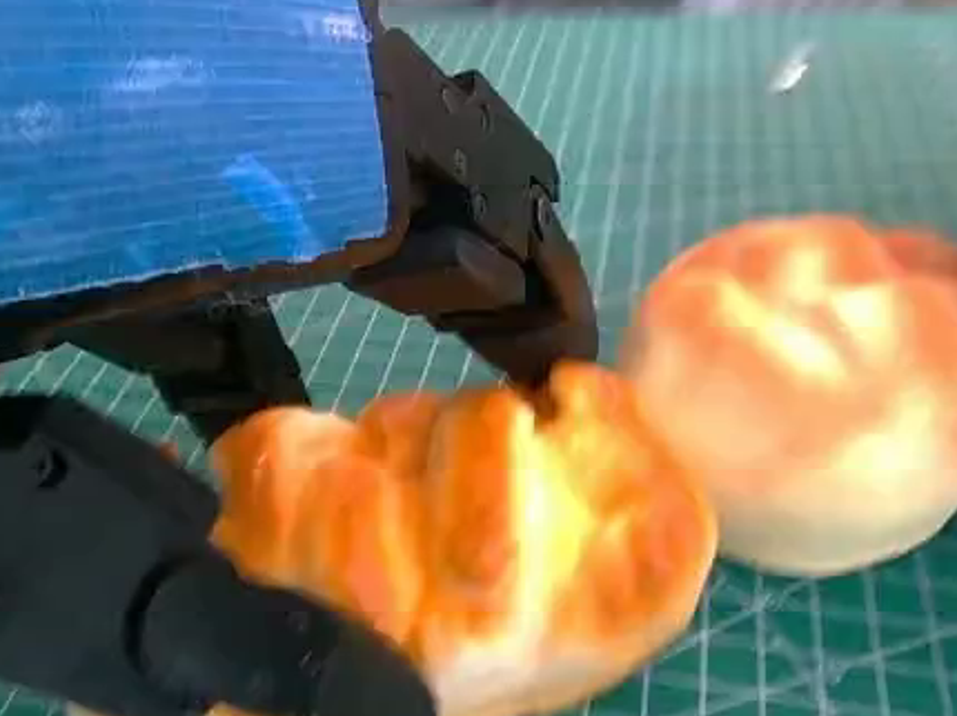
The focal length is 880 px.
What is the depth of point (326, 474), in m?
0.134
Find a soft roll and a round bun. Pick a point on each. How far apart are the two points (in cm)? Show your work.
Soft roll: at (430, 565), depth ≈ 12.7 cm
Round bun: at (831, 388), depth ≈ 14.2 cm
Offset in the image plane ≈ 7.1 cm
Depth offset = 14.2 - 12.7 = 1.5 cm
Total distance = sqrt(offset in the image plane^2 + depth offset^2) = sqrt(7.1^2 + 1.5^2) = 7.3 cm
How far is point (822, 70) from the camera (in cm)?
30.3
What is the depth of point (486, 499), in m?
0.127
